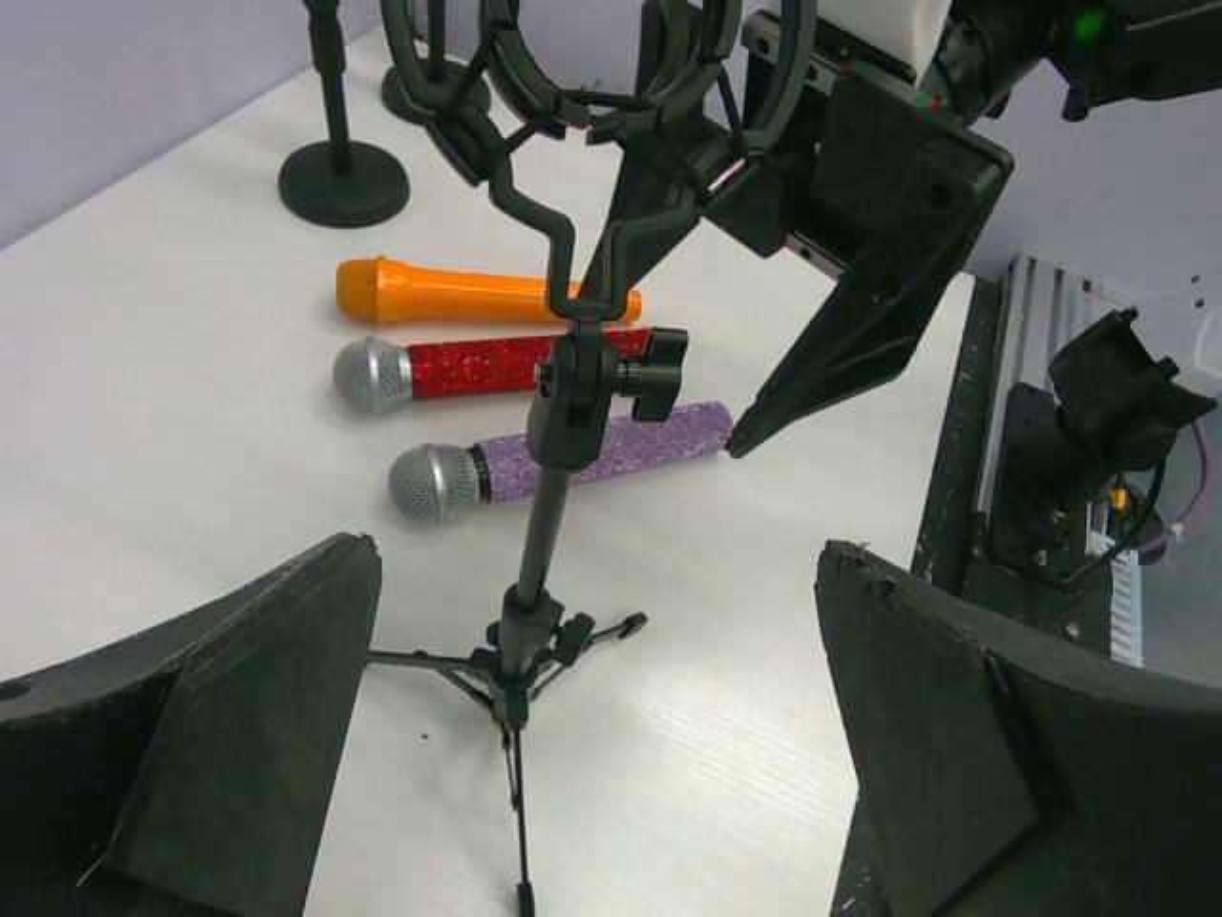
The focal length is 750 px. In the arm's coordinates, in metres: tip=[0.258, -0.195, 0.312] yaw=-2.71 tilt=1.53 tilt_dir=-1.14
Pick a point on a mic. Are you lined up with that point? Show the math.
Mic: pixel (379, 291)
Going straight down, the gripper lands at: (524, 840)
Error right in the picture ≈ -0.128 m
Error up in the picture ≈ 0.348 m
Picture right, in the arm's axes = (cos(yaw), sin(yaw)) = (cos(-2.71), sin(-2.71)) = (-0.908, -0.418)
Picture up, in the arm's axes = (-sin(yaw), cos(yaw)) = (0.418, -0.908)
Move = error right · picture right + error up · picture up = -0.128 · (-0.908, -0.418) + 0.348 · (0.418, -0.908) = (0.262, -0.262) m
Goal = tip + move = (0.258, -0.195) + (0.262, -0.262) = (0.520, -0.457) m
Length of the move = √(0.262² + (-0.262)²) = 0.371 m
Lined up (within 0.02 m)? 0.371 ≥ 0.02, so no
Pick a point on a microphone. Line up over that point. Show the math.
Microphone: pixel (434, 482)
Going straight down, the gripper lands at: (524, 840)
Error right in the picture ≈ -0.066 m
Error up in the picture ≈ 0.186 m
Picture right, in the arm's axes = (cos(yaw), sin(yaw)) = (cos(-2.71), sin(-2.71)) = (-0.908, -0.418)
Picture up, in the arm's axes = (-sin(yaw), cos(yaw)) = (0.418, -0.908)
Move = error right · picture right + error up · picture up = -0.066 · (-0.908, -0.418) + 0.186 · (0.418, -0.908) = (0.138, -0.141) m
Goal = tip + move = (0.258, -0.195) + (0.138, -0.141) = (0.396, -0.336) m
Length of the move = √(0.138² + (-0.141)²) = 0.197 m
Already lined up (within 0.02 m)? 0.197 ≥ 0.02, so no
